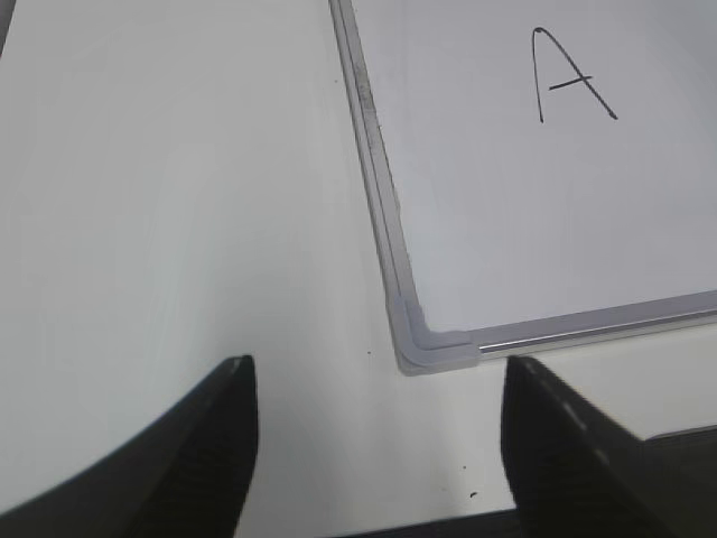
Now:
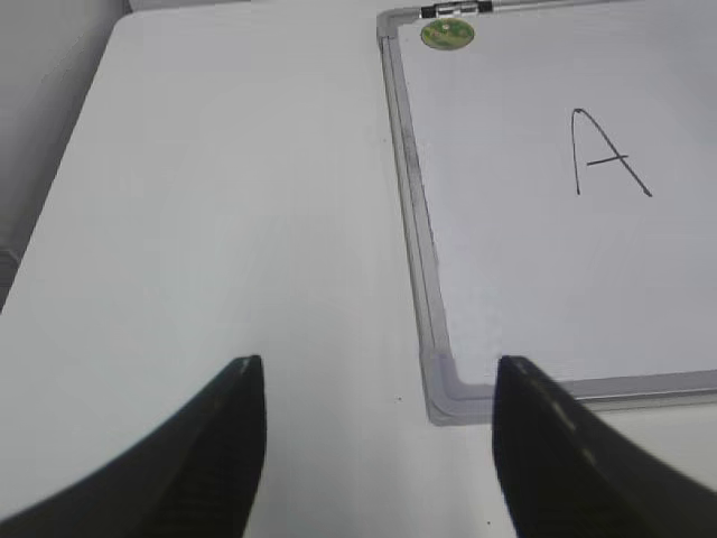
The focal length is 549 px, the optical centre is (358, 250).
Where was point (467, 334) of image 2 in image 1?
[434, 280]
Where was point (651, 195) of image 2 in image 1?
[616, 118]
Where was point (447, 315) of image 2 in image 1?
[412, 262]
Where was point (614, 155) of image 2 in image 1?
[577, 76]
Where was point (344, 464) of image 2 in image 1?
[317, 424]
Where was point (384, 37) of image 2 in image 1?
out of view
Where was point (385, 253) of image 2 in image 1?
[345, 203]
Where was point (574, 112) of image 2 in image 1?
[534, 32]
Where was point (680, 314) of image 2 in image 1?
[647, 240]
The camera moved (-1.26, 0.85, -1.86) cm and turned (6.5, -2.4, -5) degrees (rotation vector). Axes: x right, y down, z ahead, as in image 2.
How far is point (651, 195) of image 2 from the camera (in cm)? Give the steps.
Same point in image 1: (616, 118)
Lens distortion: small
Corrected for the turn = (616, 118) rotated by (-6.5, 2.4, 5) degrees = (648, 204)
Parallax in y = 204 − 195 = 9 px, too small to triangulate
Estimated depth ≈ 42.7 cm
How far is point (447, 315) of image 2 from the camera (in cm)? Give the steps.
Same point in image 1: (412, 262)
Lens distortion: small
Corrected for the turn = (412, 262) rotated by (-6.5, 2.4, 5) degrees = (432, 331)
Parallax in y = 331 − 315 = 16 px
Pixels from centre = 331 − 250 = 81 px
Depth = (focal length × move down − pixels from centre × move ahead) ÷ parallax = (549 × 0.85 − 81 × (-1.86)) ÷ 16 = (466.65 − (-150.66)) ÷ 16 = 617.31 ÷ 16 = 38.6 cm
